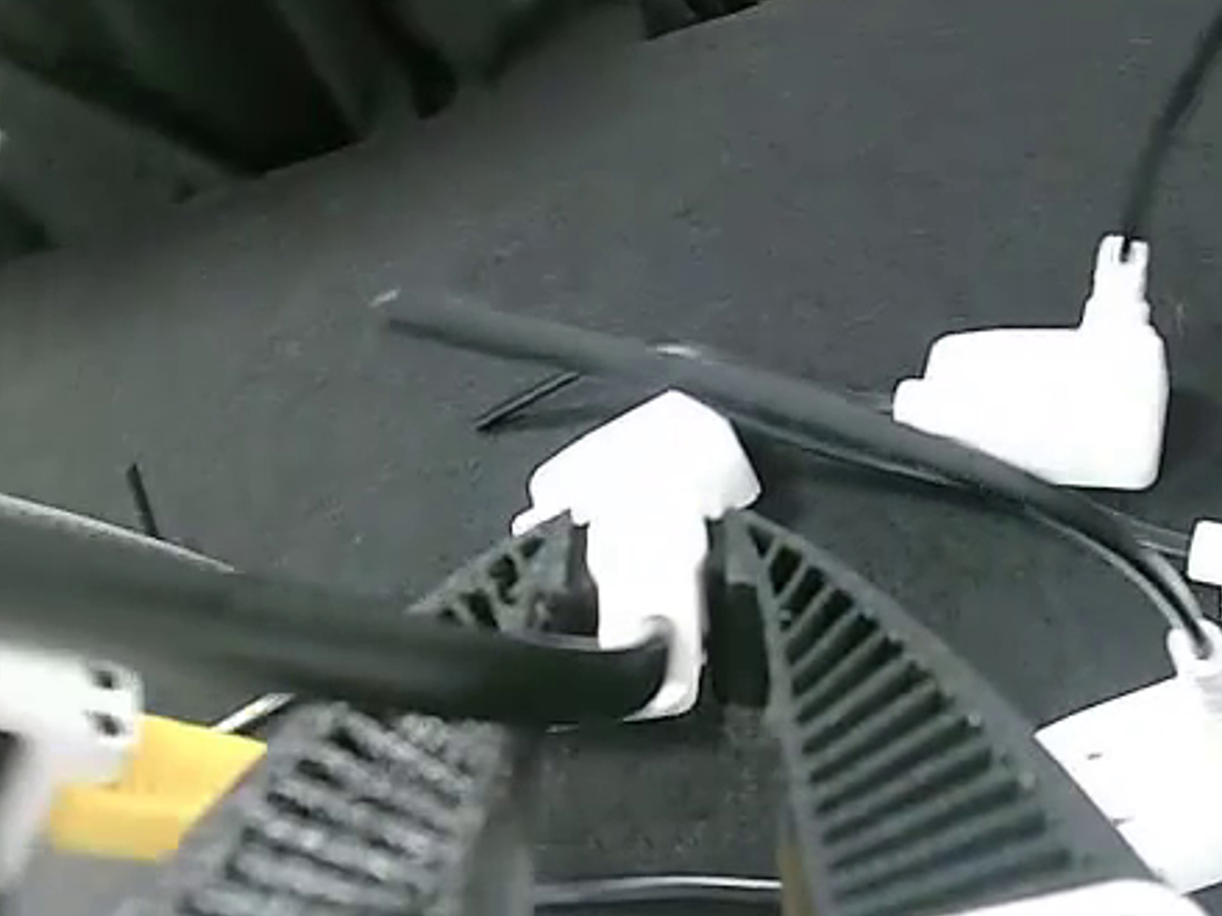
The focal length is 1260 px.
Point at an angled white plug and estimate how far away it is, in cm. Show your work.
Location: (1053, 396)
Edge pixels: (928, 361), (1164, 361)
Apparent size = 1164 - 928 = 236 px
Real size ≈ 5.0 cm
Distance = focal length × real size / apparent size = 1260 × 5.0 / 236 = 26.7 cm
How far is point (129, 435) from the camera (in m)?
0.410
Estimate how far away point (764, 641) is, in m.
0.117
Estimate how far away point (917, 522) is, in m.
0.275
